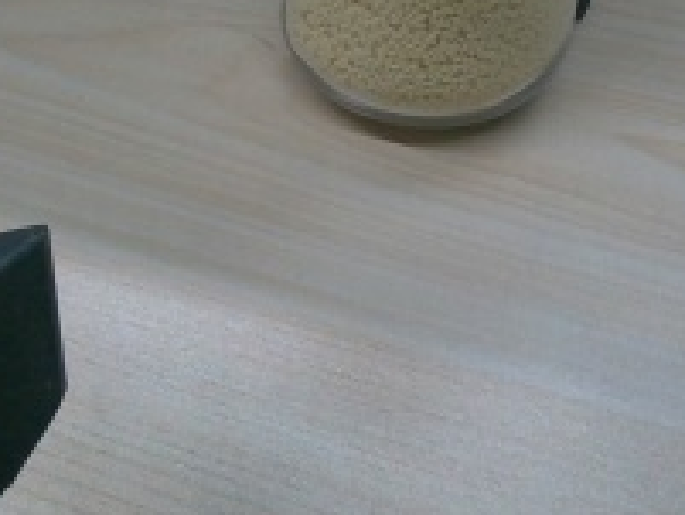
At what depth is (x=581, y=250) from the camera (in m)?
0.210

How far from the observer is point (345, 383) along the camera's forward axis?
18.5 centimetres

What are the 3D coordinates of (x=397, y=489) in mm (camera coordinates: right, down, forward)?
(12, 52, 170)

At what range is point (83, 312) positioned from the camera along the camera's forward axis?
196 millimetres

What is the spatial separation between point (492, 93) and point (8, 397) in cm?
17.7

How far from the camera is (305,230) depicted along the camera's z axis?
0.213 m

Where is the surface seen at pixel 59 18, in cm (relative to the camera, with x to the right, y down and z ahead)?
(-10.5, -8.8, 26.8)

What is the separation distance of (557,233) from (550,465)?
6.9 cm

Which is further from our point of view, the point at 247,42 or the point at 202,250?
the point at 247,42

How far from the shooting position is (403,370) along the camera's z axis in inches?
7.39

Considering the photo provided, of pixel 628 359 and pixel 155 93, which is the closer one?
pixel 628 359

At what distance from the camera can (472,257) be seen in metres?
0.209

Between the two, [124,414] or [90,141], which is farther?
[90,141]

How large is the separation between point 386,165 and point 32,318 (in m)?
0.157

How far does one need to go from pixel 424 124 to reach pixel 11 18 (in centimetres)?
16.0

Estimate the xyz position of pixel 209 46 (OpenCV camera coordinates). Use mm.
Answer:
(-47, -76, 261)

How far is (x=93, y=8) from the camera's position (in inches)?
10.71

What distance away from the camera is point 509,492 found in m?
0.170

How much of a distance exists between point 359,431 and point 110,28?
0.577 ft

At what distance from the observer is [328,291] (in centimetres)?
20.1

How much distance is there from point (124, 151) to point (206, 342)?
74mm
